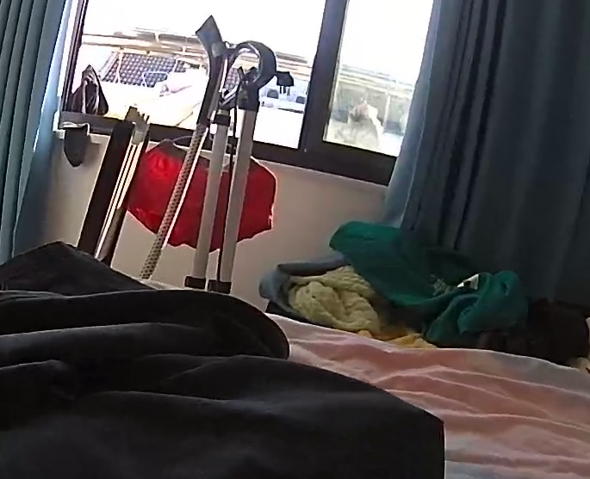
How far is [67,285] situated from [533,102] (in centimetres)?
177.1

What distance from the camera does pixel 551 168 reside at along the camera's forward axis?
2.052m

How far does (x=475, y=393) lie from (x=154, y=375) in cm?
49.3

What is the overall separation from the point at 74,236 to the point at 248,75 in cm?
95.6

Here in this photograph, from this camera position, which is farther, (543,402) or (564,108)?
(564,108)

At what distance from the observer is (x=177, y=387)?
48.3cm

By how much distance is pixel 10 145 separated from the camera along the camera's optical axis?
188.5 centimetres

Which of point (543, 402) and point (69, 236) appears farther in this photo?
point (69, 236)

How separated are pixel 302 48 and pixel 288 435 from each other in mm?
1929

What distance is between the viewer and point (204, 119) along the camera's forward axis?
4.829ft

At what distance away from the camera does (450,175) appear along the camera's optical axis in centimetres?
203.8

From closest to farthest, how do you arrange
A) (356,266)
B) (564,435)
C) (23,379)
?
(23,379) → (564,435) → (356,266)

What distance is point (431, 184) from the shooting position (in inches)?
79.50

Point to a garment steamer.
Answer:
(229, 169)

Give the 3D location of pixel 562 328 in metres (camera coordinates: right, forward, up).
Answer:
(0.743, 1.658, -0.221)

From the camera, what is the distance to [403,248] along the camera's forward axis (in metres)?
1.900

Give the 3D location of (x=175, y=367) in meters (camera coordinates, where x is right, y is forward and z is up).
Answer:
(-0.095, 0.497, -0.102)

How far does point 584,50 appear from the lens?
79.73 inches
